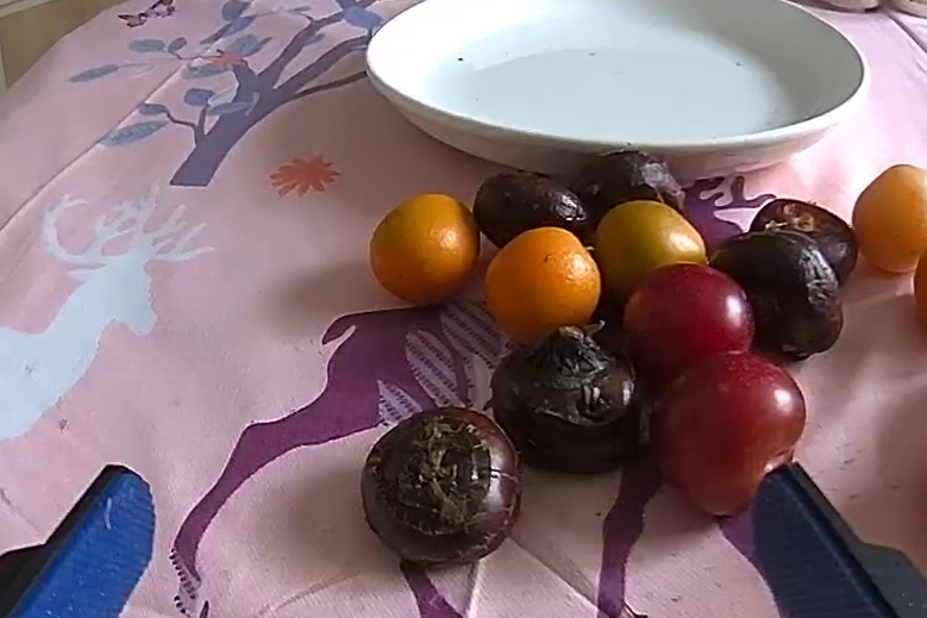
- Seen from the camera, does the empty white plate at (615, 74) appear farther or closer than the dark brown fruit at (442, 486)?
= farther
- With an aperture of 0.086 m, is the gripper wide enough for the dark brown fruit at (442, 486)?
= yes
- Toward which side of the frame must the dark brown fruit at (442, 486) be moved to get to the empty white plate at (615, 74)? Say left or right.
= right
